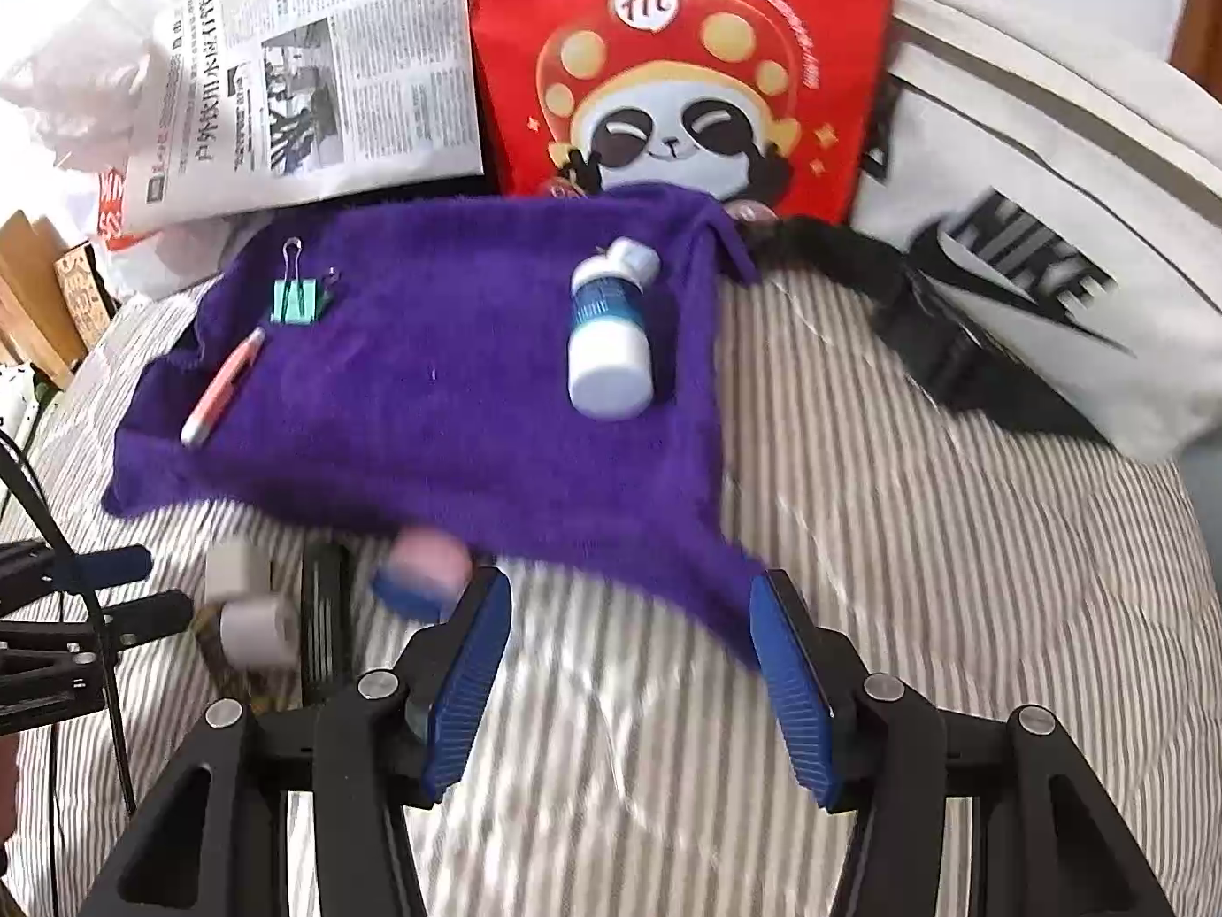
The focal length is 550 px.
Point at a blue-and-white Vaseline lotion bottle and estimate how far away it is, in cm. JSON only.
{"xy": [611, 373], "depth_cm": 22.3}
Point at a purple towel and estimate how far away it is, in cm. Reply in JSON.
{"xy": [420, 404], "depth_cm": 25.6}
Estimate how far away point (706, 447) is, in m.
0.200
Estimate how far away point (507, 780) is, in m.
0.161
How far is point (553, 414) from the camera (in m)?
0.249
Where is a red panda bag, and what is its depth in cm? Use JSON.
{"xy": [680, 9], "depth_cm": 21.7}
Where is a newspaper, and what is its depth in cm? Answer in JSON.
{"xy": [317, 73], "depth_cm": 24.5}
